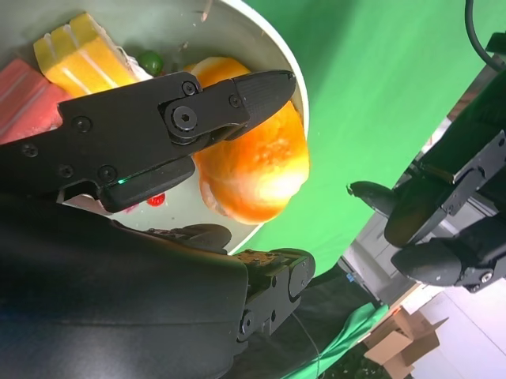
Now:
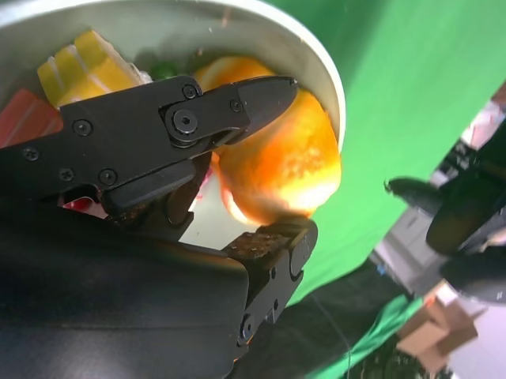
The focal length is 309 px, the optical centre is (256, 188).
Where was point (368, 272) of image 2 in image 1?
[338, 280]
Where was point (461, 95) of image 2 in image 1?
[420, 111]
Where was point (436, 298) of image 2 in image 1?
[401, 306]
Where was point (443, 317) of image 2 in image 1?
[408, 326]
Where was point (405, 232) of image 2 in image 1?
[374, 244]
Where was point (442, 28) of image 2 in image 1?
[401, 50]
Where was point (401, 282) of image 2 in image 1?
[369, 290]
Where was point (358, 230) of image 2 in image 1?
[328, 234]
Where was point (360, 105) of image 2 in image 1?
[331, 113]
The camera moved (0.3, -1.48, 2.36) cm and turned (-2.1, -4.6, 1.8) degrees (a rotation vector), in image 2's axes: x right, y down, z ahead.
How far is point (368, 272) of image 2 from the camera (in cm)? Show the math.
Match in image 1: (338, 280)
Lens distortion: small
Without the rotation = (338, 280) rotated by (2.1, 4.6, -1.8) degrees = (367, 267)
Parallax in y = 267 − 272 = -5 px, too small to triangulate
Depth by eye ≈ 110.2 cm
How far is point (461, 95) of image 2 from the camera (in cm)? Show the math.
Match in image 1: (420, 111)
Lens distortion: small
Without the rotation = (420, 111) rotated by (2.1, 4.6, -1.8) degrees = (452, 89)
Parallax in x = 452 − 461 = -9 px, too small to triangulate
Depth by eye ≈ 38.4 cm
